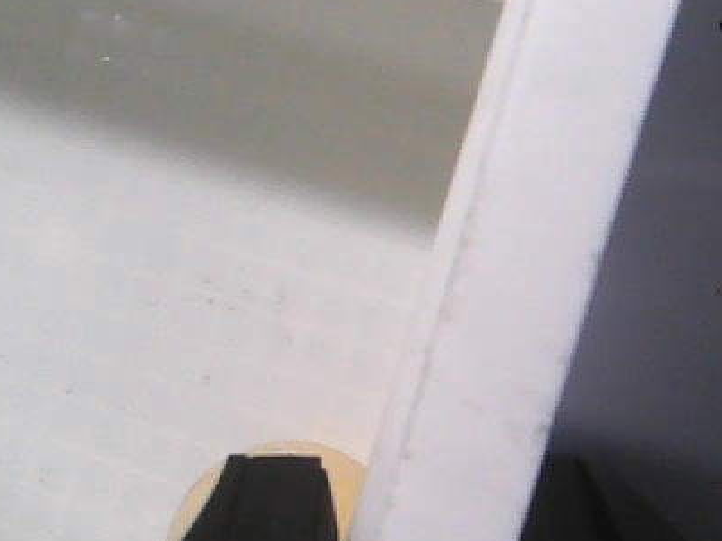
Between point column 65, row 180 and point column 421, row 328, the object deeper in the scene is point column 65, row 180.
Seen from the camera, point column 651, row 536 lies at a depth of 8.8 centimetres.
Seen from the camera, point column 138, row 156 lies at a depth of 35.2 centimetres.
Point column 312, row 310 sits 33.4 centimetres from the camera.
